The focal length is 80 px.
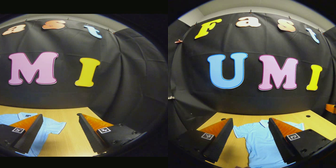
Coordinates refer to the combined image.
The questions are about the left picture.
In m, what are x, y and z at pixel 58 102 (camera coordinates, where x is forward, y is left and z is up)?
(0.639, 0.227, -0.197)

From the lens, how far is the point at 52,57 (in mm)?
485

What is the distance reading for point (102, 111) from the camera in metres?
0.854

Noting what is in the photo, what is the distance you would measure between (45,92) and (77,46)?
507mm

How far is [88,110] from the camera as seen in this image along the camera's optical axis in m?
0.767

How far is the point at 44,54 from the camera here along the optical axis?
1.459 feet

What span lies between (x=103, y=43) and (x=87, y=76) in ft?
1.369

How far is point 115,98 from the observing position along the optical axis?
782 mm

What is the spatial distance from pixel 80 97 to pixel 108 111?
42.4 cm

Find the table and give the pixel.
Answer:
(70, 135)

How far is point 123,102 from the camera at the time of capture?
27.45 inches

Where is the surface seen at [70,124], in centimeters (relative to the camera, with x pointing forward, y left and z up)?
(51.5, 8.1, -36.7)

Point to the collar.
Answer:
[24, 114]

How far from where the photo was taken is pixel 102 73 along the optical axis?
73.7 centimetres

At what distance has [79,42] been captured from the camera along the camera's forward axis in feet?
1.717

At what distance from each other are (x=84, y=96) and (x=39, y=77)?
0.475m

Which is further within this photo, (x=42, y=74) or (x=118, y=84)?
(x=118, y=84)

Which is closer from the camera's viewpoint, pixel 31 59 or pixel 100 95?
pixel 31 59
